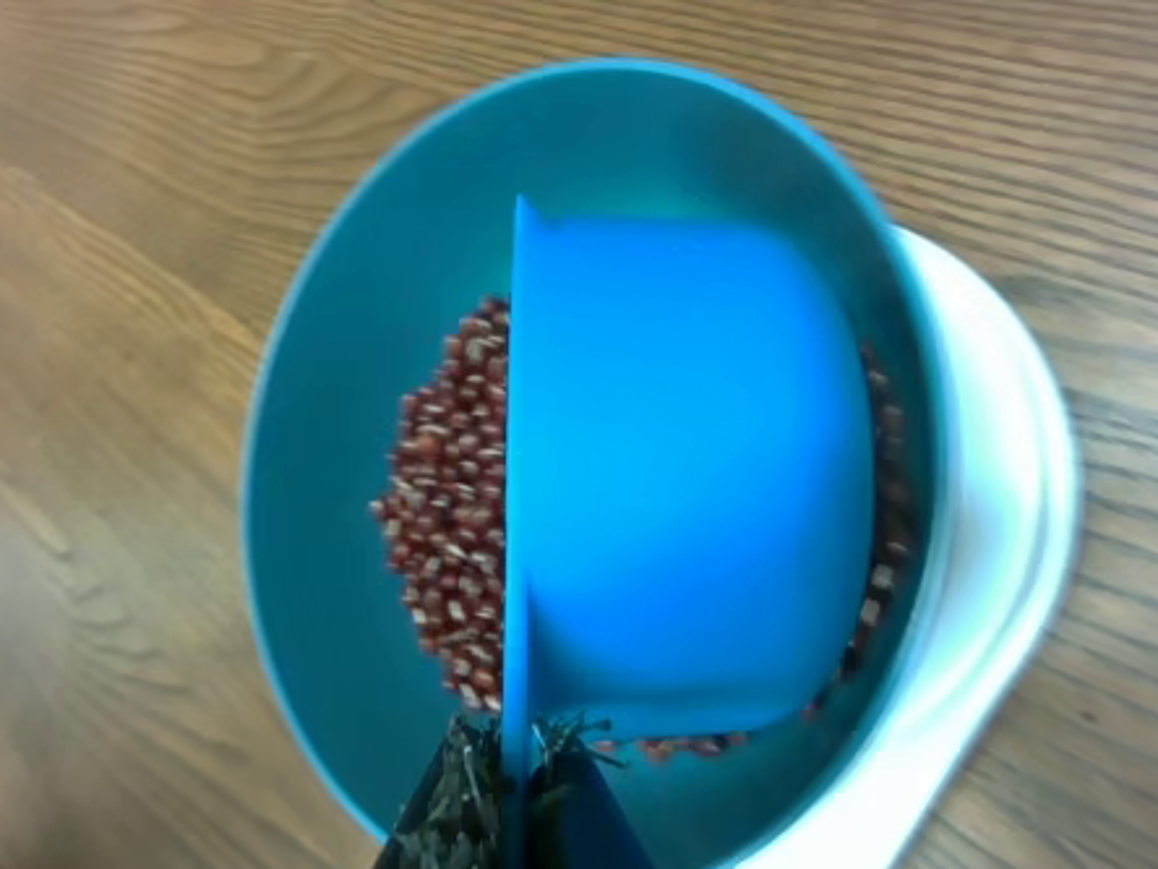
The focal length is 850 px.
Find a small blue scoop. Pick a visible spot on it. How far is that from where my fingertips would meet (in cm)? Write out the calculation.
Where the fingertips would meet: at (534, 776), depth ≈ 9.5 cm
Small blue scoop: at (689, 426), depth ≈ 10.3 cm
Forward = object depth - fingertip depth = 10.3 - 9.5 = 0.8 cm
Right of the fingertips ≈ 1.9 cm
Down from the fingertips ≈ -4.0 cm
Straight-line distance = √(forward² + right² + down²) = √(0.8² + 1.9² + (-4.0)²) = 4.5 cm
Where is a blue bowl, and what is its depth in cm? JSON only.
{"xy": [627, 139], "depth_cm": 18.5}
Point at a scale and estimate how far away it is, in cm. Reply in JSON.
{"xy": [987, 609], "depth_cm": 17.4}
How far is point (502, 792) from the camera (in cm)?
7.5
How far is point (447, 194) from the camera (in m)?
0.203
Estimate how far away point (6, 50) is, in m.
0.586
